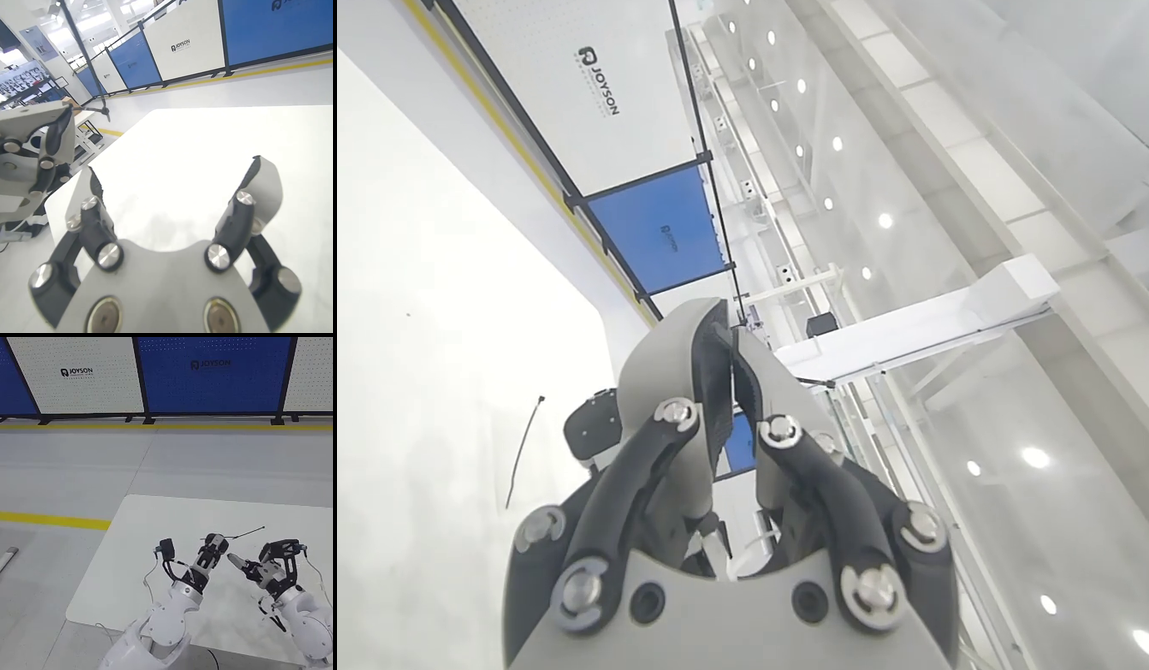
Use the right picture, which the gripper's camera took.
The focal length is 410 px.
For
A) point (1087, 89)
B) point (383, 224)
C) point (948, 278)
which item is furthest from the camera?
point (948, 278)

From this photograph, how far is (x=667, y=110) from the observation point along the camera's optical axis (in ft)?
7.050

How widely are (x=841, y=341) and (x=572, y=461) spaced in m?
2.928

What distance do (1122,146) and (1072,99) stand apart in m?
0.478

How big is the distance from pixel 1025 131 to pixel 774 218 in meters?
3.181

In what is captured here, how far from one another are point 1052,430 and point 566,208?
4.088m

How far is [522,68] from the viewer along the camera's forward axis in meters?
1.753

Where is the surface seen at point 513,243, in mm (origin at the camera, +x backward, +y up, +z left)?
(-497, 120, 304)

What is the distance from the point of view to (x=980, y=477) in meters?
4.192

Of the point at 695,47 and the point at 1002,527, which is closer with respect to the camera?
the point at 1002,527

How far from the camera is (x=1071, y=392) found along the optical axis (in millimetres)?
3018

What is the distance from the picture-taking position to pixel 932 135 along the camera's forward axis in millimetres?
3362

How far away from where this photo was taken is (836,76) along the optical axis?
4644 millimetres

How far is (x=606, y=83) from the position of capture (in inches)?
76.01

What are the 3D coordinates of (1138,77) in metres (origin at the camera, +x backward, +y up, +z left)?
(-2.227, 1.515, -2.325)

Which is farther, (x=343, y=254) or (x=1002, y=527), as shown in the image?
(x=1002, y=527)

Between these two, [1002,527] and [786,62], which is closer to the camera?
[1002,527]

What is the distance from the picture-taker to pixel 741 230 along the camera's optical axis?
5.602m

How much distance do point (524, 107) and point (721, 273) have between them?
2.017m

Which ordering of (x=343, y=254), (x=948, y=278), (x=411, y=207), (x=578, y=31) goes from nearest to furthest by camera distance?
(x=343, y=254) < (x=411, y=207) < (x=578, y=31) < (x=948, y=278)

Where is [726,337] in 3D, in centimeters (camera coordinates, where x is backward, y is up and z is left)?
(-12.7, -0.1, 0.5)

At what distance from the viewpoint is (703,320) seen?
120 millimetres

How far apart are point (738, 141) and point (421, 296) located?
6.219 m
